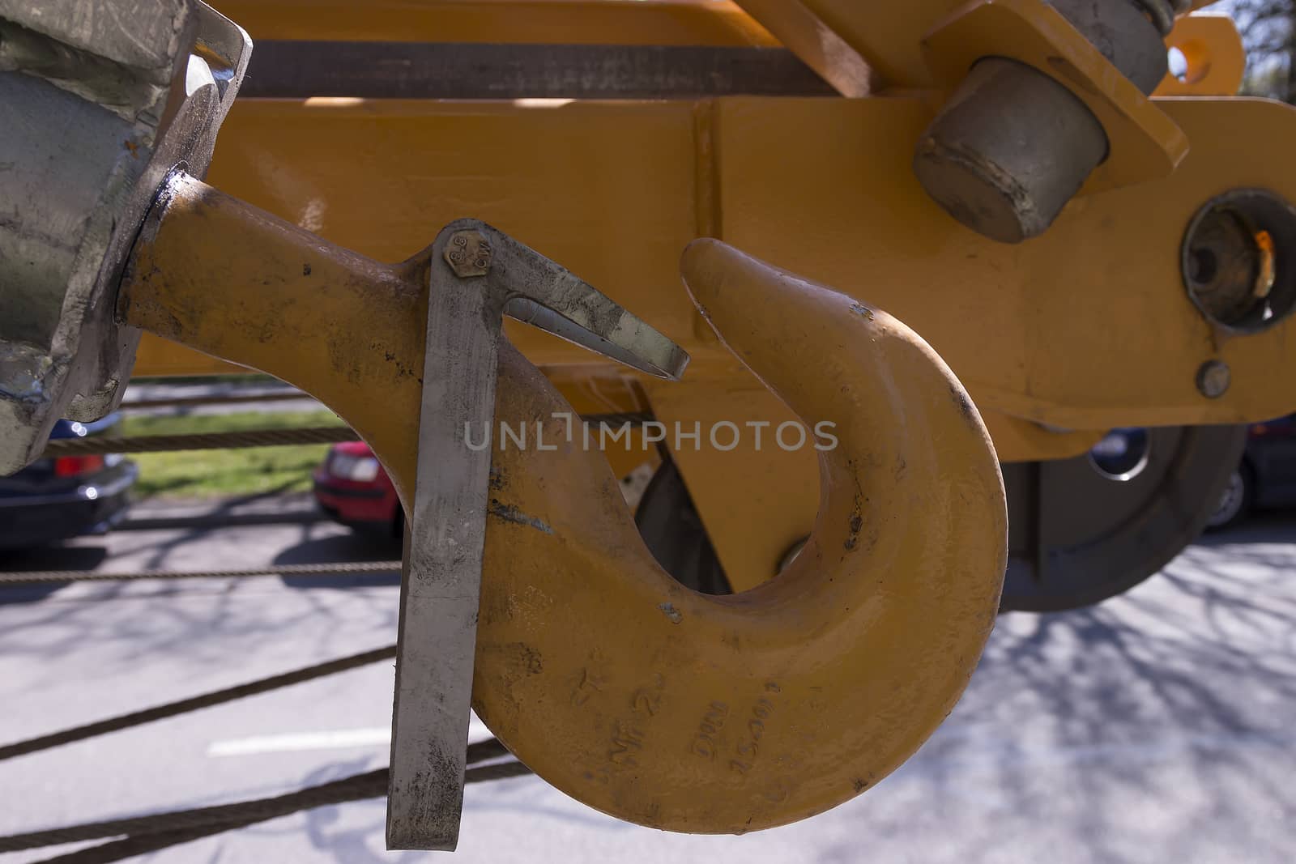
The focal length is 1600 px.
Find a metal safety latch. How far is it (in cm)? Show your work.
Location: (460, 495)
Edge pixels: (398, 848), (522, 246)
Size in pixels = sqrt((522 - 398)**2 + (848 - 246)**2) = 615 px
Real size ~ 31.8 cm
Depth = focal length * real size / size in pixels = 1600 * 31.8 / 615 = 82.7 cm
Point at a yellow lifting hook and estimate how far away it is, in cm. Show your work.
Location: (585, 563)
Edge pixels: (138, 253), (961, 687)
Size in pixels = sqrt((961 - 138)**2 + (687 - 253)**2) = 930 px
Real size ~ 49.3 cm
Depth = focal length * real size / size in pixels = 1600 * 49.3 / 930 = 84.8 cm
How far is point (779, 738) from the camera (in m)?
0.844
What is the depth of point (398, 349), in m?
0.837
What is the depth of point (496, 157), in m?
1.023
